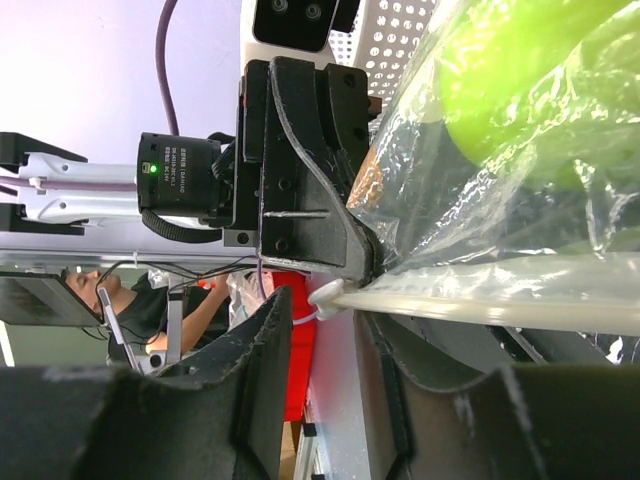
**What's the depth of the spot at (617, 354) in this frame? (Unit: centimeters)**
18 cm

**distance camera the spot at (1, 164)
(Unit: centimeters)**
34 cm

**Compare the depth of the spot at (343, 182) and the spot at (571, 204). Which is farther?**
the spot at (343, 182)

